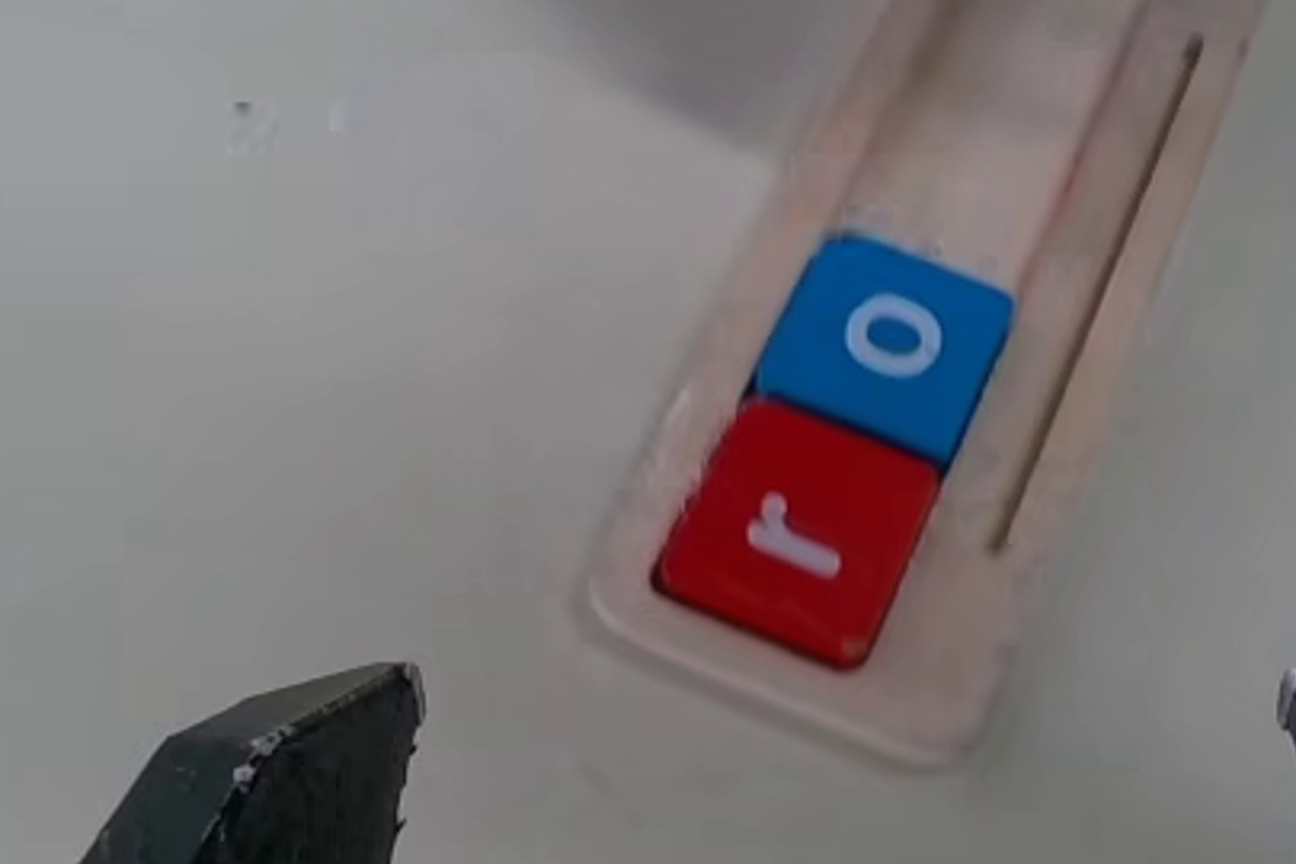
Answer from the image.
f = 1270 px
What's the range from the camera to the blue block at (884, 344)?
~186 millimetres

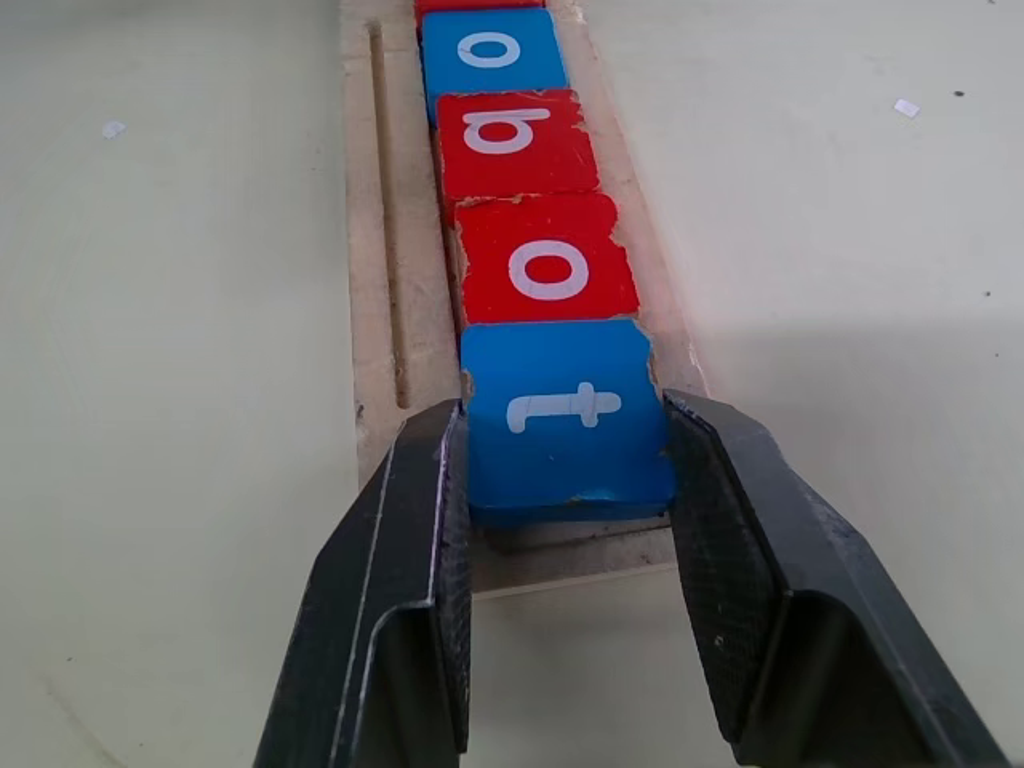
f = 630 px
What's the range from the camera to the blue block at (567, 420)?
~94 millimetres

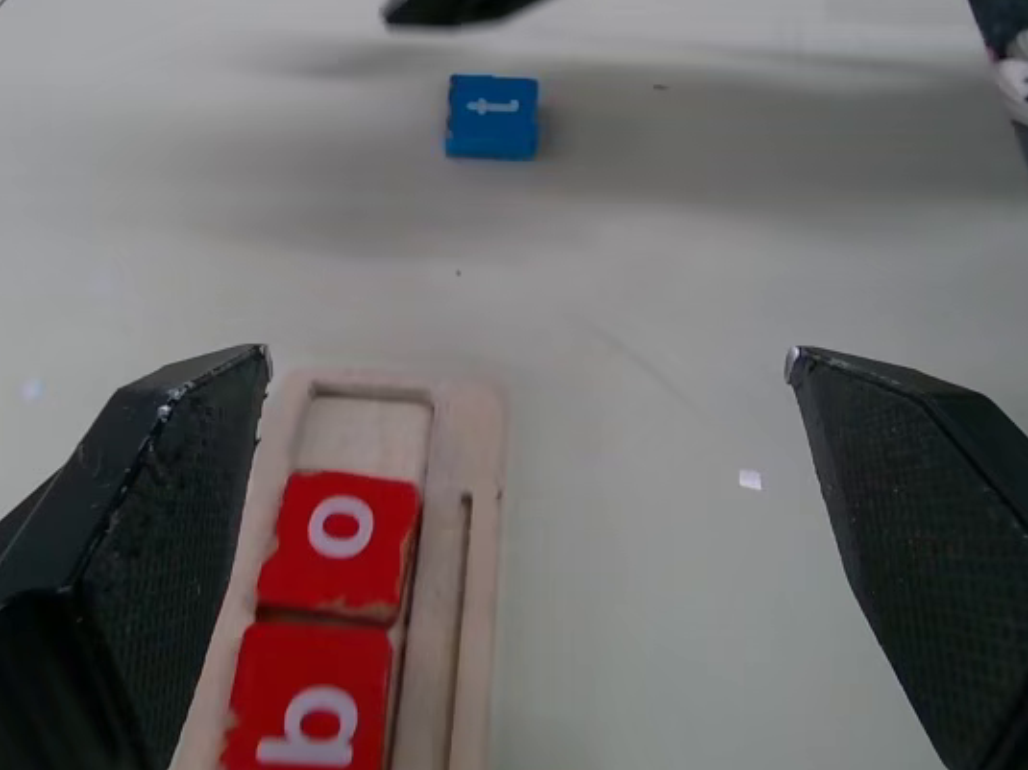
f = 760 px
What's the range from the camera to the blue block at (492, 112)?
~247 millimetres

